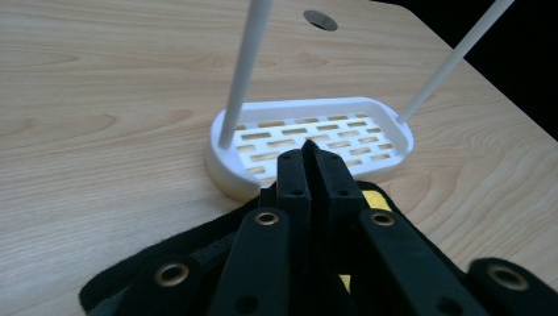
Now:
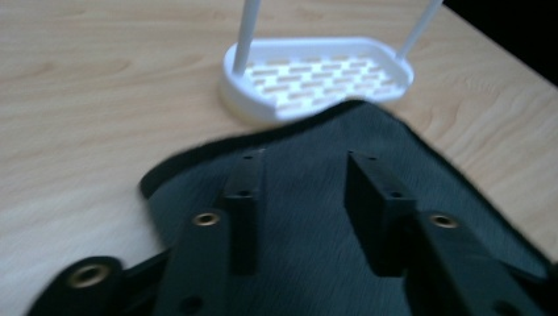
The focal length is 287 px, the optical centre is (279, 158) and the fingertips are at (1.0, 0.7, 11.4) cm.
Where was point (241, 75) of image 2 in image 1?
[227, 149]
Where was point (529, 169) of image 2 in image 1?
[530, 249]
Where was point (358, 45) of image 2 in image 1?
[358, 104]
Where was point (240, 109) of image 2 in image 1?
[223, 182]
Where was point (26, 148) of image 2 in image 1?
out of view
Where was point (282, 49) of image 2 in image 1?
[275, 111]
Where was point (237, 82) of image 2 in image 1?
[222, 157]
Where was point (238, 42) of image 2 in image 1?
[227, 110]
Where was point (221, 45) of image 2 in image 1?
[215, 98]
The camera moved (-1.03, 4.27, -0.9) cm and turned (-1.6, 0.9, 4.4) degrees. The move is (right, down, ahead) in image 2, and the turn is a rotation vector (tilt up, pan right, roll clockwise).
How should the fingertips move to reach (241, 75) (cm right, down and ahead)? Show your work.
In image 1: (227, 149)
Lens distortion: small
Without the rotation = (227, 149) rotated by (1.6, -0.9, -4.4) degrees = (221, 145)
Parallax in y = 145 - 75 = 70 px
Pixels from centre = 145 - 158 = -13 px
Depth = (focal length * move down - pixels from centre * move ahead) / parallax = (287 * 4.27 - (-13) * (-0.9)) / 70 = (1225.49 - 11.7) / 70 = 1213.79 / 70 = 17.3 cm
Right of the camera = (x - centre x) * depth / focal length = (241 - 279) * 17.3 / 287 = -2.3 cm
Down from the camera = (y - centre y) * depth / focal length = (75 - 158) * 17.3 / 287 = -5.0 cm
From the fingertips = (right, down, depth) - fingertips = (-2.3, -5.0, 17.3) - (1.0, 0.7, 11.4) = (-3.3, -5.7, 5.9) cm
Between the fingers? no
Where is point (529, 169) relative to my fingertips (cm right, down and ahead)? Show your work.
In image 1: (530, 249)
Lens distortion: small
Without the rotation = (530, 249) rotated by (1.6, -0.9, -4.4) degrees = (526, 220)
Parallax in y = 220 - 169 = 51 px
Pixels from centre = 220 - 158 = 62 px
Depth = (focal length * move down - pixels from centre * move ahead) / parallax = (287 * 4.27 - 62 * (-0.9)) / 51 = (1225.49 - (-55.8)) / 51 = 1281.29 / 51 = 25.1 cm
Right of the camera: about 22.2 cm
Down from the camera: about 1.0 cm
From the fingertips = (right, down, depth) - fingertips = (22.2, 1.0, 25.1) - (1.0, 0.7, 11.4) = (21.2, 0.3, 13.7) cm
Between the fingers? no
